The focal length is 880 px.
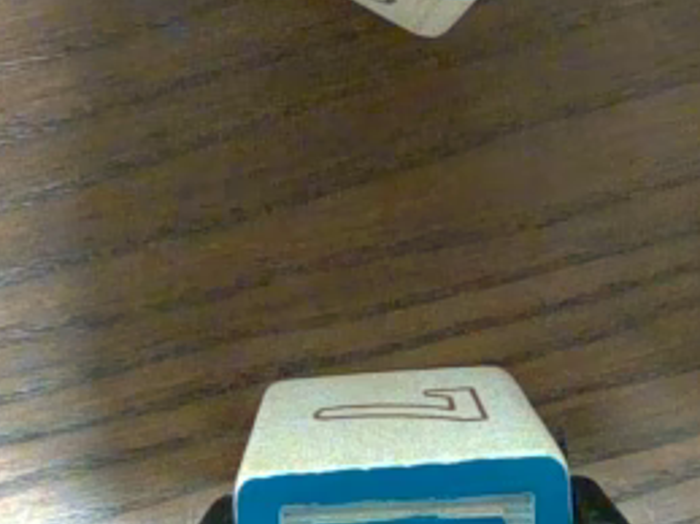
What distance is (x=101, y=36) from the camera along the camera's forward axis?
0.102 m

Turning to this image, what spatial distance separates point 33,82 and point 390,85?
0.136ft

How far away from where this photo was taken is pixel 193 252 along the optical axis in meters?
0.105

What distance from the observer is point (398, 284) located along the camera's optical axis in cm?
10.6

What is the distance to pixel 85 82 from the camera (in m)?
0.103

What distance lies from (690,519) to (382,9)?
74 mm

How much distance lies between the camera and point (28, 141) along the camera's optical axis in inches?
4.07

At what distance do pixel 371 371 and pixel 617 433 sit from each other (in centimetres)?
3.2

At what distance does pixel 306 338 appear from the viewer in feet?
0.350

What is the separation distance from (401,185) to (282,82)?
18mm

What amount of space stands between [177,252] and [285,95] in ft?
0.074

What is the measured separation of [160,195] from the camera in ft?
0.342

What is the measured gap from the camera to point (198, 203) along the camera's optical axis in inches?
4.11

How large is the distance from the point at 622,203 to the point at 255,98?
46mm

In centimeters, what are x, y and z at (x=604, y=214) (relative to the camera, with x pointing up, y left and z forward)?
(0.6, -3.1, 10.5)

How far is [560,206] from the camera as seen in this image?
10.5 centimetres

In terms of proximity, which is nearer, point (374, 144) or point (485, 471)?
point (485, 471)

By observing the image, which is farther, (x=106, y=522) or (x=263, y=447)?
(x=106, y=522)

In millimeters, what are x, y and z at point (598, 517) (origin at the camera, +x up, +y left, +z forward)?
(-24, -23, 82)

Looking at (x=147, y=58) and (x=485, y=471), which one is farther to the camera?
(x=147, y=58)

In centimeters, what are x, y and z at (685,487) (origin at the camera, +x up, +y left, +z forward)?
(-2.8, -4.2, 10.9)
